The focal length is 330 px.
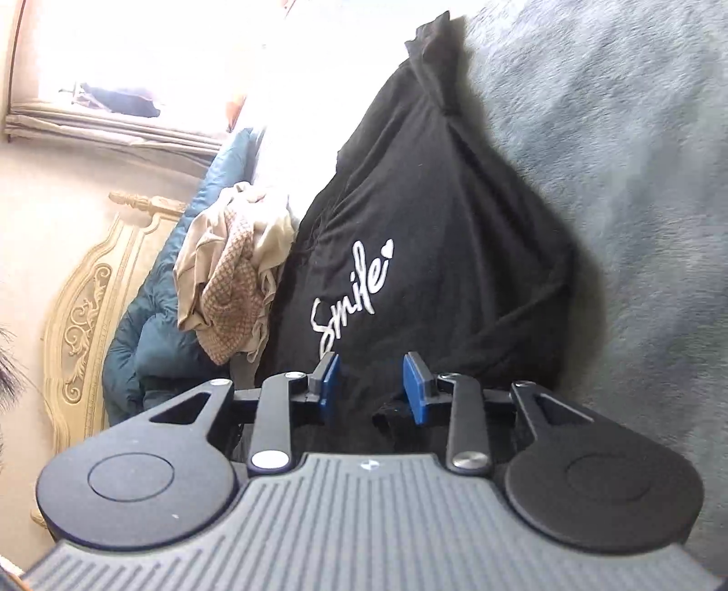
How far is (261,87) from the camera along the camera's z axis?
69.05 inches

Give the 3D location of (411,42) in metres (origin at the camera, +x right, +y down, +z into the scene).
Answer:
(0.055, -0.313, 0.363)

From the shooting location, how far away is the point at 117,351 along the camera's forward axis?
3.346ft

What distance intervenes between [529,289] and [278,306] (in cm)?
47.9

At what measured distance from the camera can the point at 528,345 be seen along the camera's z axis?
0.169m

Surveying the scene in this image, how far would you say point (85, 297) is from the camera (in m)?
1.165

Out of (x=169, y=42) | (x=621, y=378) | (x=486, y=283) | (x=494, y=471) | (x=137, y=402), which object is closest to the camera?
(x=494, y=471)

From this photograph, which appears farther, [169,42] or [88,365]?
[169,42]

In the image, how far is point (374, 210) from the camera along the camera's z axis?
36.5 centimetres

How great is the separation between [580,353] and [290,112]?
103.0 cm

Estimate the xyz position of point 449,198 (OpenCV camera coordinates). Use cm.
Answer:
(6.3, -6.6, 25.8)

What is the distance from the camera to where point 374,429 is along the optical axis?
284 mm

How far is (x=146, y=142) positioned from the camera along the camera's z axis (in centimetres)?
166.0

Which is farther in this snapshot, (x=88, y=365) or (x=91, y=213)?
(x=91, y=213)

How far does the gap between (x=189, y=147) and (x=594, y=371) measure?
2264 millimetres

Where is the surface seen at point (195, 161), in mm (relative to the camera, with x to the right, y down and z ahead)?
(-1110, -775, 1881)

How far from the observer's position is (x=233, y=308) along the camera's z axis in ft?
2.201

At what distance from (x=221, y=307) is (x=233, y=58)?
2493 millimetres

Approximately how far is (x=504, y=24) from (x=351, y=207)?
277 mm

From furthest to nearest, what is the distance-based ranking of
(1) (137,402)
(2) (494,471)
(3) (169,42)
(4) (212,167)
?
(3) (169,42), (4) (212,167), (1) (137,402), (2) (494,471)

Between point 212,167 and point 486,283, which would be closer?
point 486,283

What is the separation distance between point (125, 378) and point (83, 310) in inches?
21.10

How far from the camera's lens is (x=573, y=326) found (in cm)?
15.6
